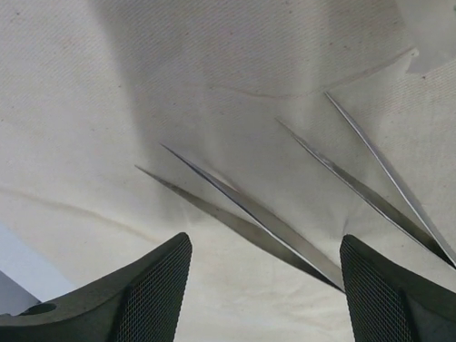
Question: Does the gripper lie to the right of the thin metal instrument at (401, 187) in the frame? True or false?
Answer: False

Question: As pictured, is the white printed packet at (452, 8) to the right or the left of the gripper fingers?
Answer: Right

Question: To reach the thin metal instrument at (401, 187), which is stationary, would the white printed packet at (452, 8) move closer to the camera or farther from the camera?
Answer: Farther

